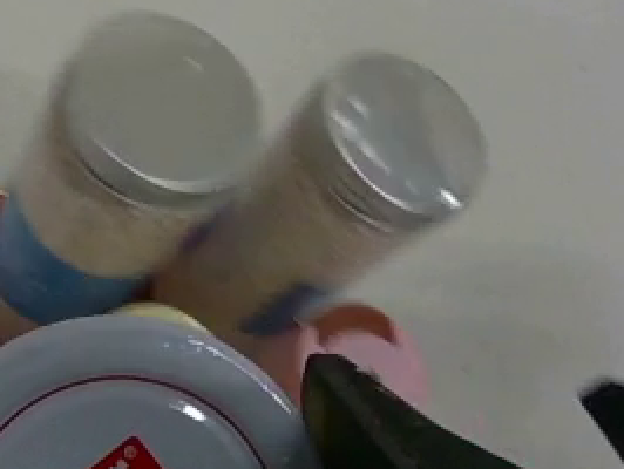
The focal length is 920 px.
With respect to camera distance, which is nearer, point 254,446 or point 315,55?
point 254,446

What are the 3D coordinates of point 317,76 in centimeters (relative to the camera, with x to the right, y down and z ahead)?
(0.2, -8.5, 50.5)

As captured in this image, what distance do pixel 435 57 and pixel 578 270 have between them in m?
0.147

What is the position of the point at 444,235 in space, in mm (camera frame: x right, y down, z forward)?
(67, 1, 502)

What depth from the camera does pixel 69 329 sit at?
0.126 m

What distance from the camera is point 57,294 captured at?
29.3cm

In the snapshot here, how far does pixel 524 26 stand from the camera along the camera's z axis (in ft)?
2.027

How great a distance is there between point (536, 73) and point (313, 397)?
0.499 meters

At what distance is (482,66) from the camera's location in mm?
579

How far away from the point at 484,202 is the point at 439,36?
0.111 m

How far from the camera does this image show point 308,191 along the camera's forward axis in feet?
0.949

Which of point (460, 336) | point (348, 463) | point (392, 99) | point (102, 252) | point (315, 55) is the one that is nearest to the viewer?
point (348, 463)

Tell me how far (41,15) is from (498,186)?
10.58 inches

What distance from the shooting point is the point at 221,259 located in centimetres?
33.5

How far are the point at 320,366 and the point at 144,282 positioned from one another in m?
0.179

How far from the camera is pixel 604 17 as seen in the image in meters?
0.670

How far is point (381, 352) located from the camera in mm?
305

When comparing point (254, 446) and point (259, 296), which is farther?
point (259, 296)

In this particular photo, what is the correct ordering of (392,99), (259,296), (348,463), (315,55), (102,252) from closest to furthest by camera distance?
(348,463) → (102,252) → (392,99) → (259,296) → (315,55)

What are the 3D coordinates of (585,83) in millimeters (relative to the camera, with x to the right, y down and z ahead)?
(170, -95, 625)

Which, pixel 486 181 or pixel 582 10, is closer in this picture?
pixel 486 181

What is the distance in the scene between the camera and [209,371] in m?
0.130

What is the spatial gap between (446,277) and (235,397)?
368 mm
